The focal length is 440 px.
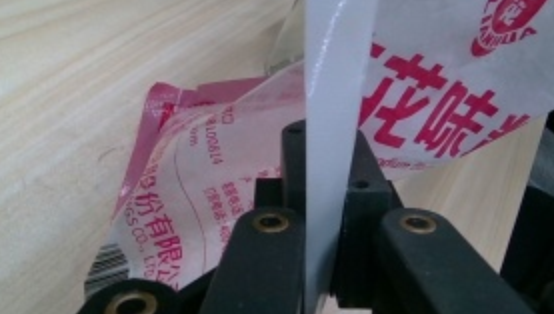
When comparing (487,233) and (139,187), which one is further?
(487,233)

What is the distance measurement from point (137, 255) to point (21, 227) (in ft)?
0.135

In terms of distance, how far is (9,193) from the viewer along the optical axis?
0.528 feet

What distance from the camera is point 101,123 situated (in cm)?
19.0

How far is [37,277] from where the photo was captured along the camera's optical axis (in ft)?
0.493

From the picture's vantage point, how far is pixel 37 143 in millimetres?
175

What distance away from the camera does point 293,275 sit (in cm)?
6.3

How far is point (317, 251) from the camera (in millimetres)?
80

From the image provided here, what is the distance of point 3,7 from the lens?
0.202 m

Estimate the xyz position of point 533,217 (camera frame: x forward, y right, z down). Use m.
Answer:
(0.379, 0.229, 0.054)

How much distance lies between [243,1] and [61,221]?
0.561 feet

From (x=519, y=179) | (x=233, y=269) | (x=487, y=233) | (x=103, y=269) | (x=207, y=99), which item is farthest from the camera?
(x=519, y=179)

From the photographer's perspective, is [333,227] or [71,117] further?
[71,117]

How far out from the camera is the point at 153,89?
0.676 ft

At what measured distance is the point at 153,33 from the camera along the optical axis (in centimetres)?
22.7

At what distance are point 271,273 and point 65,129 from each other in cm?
15.0

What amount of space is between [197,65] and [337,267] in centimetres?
16.8

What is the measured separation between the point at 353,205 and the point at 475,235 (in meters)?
0.189

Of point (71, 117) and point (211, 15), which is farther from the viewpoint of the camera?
point (211, 15)

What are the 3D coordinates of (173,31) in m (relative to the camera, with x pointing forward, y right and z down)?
(0.234, -0.055, -0.067)

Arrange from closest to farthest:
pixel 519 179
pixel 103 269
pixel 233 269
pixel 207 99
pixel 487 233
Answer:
1. pixel 233 269
2. pixel 103 269
3. pixel 207 99
4. pixel 487 233
5. pixel 519 179

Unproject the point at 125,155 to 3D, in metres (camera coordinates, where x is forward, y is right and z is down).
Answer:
(0.186, -0.064, -0.001)

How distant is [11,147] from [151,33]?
91mm
